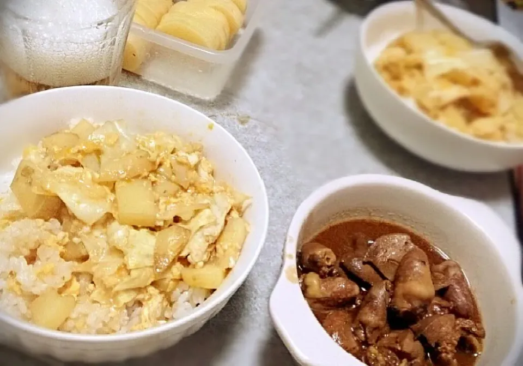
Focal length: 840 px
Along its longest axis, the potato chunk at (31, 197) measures 30 mm.
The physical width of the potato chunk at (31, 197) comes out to 18 mm.
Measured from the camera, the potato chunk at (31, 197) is 430 mm away.
